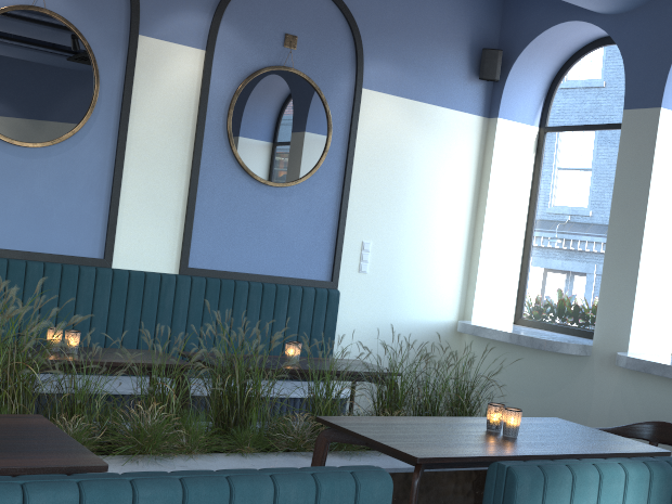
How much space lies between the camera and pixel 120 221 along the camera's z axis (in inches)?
248

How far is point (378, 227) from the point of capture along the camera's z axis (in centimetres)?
745

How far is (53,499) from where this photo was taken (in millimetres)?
1834

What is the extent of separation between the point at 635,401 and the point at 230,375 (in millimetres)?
3223

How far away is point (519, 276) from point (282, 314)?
231cm

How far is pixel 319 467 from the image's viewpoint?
226 centimetres

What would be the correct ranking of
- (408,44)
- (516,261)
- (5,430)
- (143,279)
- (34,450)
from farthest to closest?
(516,261), (408,44), (143,279), (5,430), (34,450)

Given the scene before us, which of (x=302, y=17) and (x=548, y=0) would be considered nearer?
(x=302, y=17)

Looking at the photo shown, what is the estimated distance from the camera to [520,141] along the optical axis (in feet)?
26.4

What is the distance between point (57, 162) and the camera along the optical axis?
6.06m

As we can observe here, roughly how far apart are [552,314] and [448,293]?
865 millimetres

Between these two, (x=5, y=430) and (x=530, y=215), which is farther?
(x=530, y=215)

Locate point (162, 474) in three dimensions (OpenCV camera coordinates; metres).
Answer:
(-0.37, 0.47, 2.02)

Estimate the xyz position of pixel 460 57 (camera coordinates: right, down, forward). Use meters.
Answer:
(1.00, -1.56, 7.77)

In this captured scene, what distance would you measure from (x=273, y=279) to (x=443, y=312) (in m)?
1.65

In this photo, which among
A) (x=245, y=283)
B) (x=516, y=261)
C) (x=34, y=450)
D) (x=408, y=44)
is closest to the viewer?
(x=34, y=450)

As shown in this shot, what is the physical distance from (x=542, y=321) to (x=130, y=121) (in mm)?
3733

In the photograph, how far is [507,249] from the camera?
8067 mm

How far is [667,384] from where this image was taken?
627 centimetres

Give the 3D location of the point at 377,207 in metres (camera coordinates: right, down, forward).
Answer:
(0.32, -0.34, 7.43)

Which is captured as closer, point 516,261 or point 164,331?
point 164,331

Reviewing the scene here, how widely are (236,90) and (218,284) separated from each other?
135 centimetres

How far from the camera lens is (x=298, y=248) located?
23.2 feet
